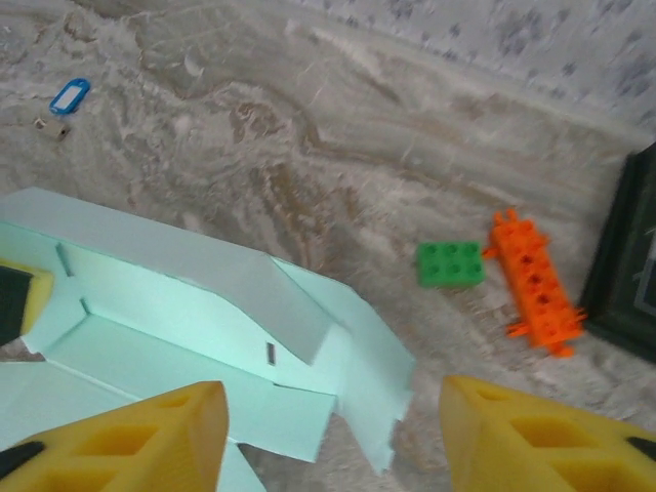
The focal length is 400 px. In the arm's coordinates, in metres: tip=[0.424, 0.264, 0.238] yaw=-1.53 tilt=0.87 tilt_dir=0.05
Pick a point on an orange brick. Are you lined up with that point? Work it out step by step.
Orange brick: pixel (535, 282)
Where the gripper would land if it went straight down: (336, 414)
Error right in the picture ≈ 0.156 m
Error up in the picture ≈ 0.093 m
Picture right, in the arm's axes = (cos(yaw), sin(yaw)) = (cos(-1.53), sin(-1.53)) = (0.041, -0.999)
Picture up, in the arm's axes = (-sin(yaw), cos(yaw)) = (0.999, 0.041)
Move = error right × picture right + error up × picture up = 0.156 × (0.041, -0.999) + 0.093 × (0.999, 0.041) = (0.099, -0.152) m
Goal = tip + move = (0.424, 0.264) + (0.099, -0.152) = (0.523, 0.112) m
Length of the move = √(0.099² + (-0.152)²) = 0.181 m
Lined up (within 0.02 m)? 0.181 ≥ 0.02, so no
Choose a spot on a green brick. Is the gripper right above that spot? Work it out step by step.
Green brick: pixel (450, 262)
Where the gripper would land if it went straight down: (336, 414)
Error right in the picture ≈ 0.090 m
Error up in the picture ≈ 0.108 m
Picture right, in the arm's axes = (cos(yaw), sin(yaw)) = (cos(-1.53), sin(-1.53)) = (0.041, -0.999)
Picture up, in the arm's axes = (-sin(yaw), cos(yaw)) = (0.999, 0.041)
Move = error right × picture right + error up × picture up = 0.090 × (0.041, -0.999) + 0.108 × (0.999, 0.041) = (0.112, -0.085) m
Goal = tip + move = (0.424, 0.264) + (0.112, -0.085) = (0.536, 0.179) m
Length of the move = √(0.112² + (-0.085)²) = 0.141 m
Lined up (within 0.02 m)? 0.141 ≥ 0.02, so no
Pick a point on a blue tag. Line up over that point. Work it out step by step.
Blue tag: pixel (68, 94)
Where the gripper would land if it went straight down: (336, 414)
Error right in the picture ≈ -0.258 m
Error up in the picture ≈ 0.296 m
Picture right, in the arm's axes = (cos(yaw), sin(yaw)) = (cos(-1.53), sin(-1.53)) = (0.041, -0.999)
Picture up, in the arm's axes = (-sin(yaw), cos(yaw)) = (0.999, 0.041)
Move = error right × picture right + error up × picture up = -0.258 × (0.041, -0.999) + 0.296 × (0.999, 0.041) = (0.285, 0.270) m
Goal = tip + move = (0.424, 0.264) + (0.285, 0.270) = (0.709, 0.534) m
Length of the move = √(0.285² + 0.270²) = 0.393 m
Lined up already (within 0.02 m)? 0.393 ≥ 0.02, so no
